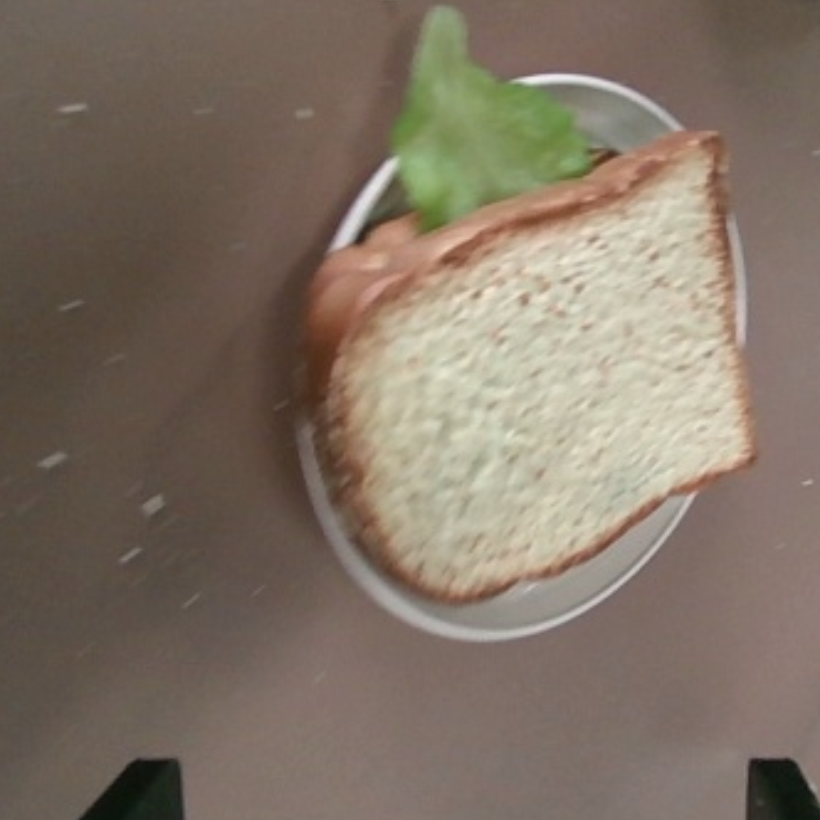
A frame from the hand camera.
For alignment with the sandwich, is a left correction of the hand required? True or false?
false
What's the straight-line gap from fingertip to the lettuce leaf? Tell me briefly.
199 millimeters, roughly.
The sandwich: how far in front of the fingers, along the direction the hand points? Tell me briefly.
About 132 millimeters along the axis.
